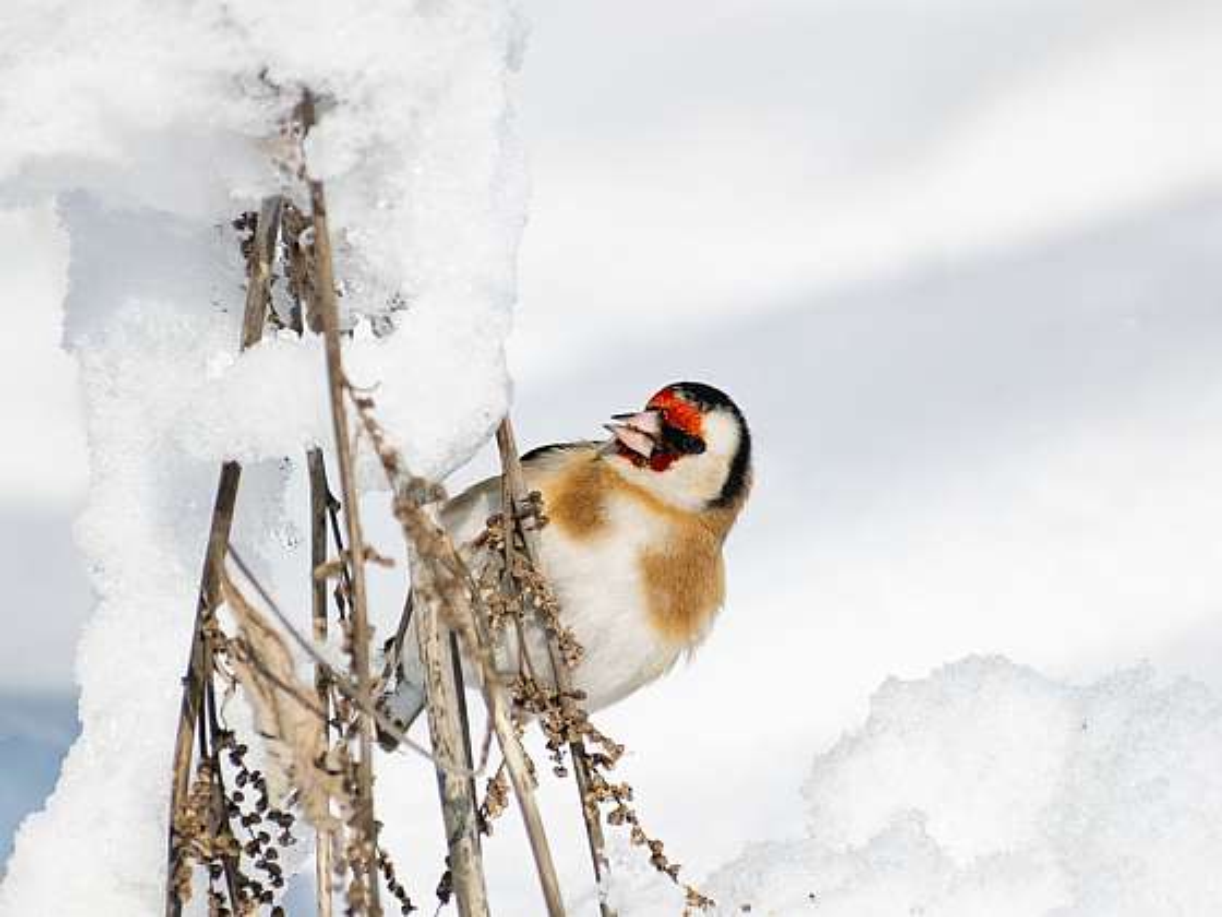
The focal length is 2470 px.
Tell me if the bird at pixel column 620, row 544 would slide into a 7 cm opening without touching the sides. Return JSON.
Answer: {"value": true}
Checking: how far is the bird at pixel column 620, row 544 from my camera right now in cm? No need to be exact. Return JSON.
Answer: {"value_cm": 52}
